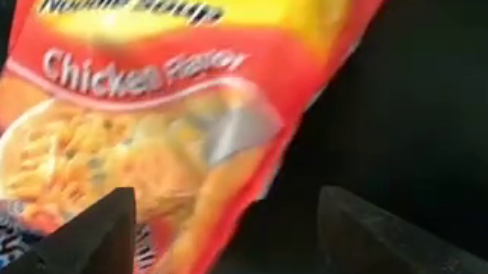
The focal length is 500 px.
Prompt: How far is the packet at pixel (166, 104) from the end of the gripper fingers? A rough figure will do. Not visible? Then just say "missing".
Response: ~44 mm.

